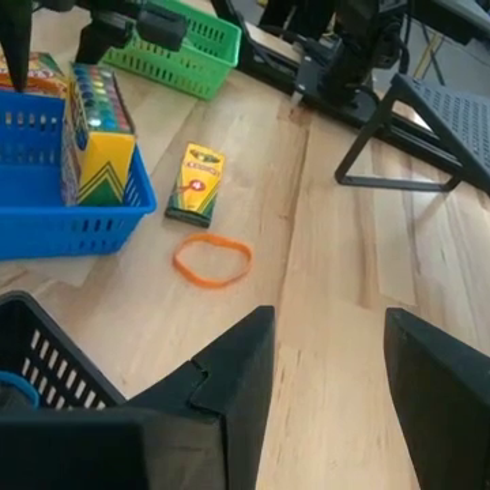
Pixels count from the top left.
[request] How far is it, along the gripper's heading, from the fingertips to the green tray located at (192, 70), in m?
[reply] 0.417 m.
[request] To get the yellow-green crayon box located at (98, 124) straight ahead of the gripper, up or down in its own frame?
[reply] Up.
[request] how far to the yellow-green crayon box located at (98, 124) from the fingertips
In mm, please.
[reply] 205 mm.
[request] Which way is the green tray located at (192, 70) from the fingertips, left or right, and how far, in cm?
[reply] Left 12.3 cm.
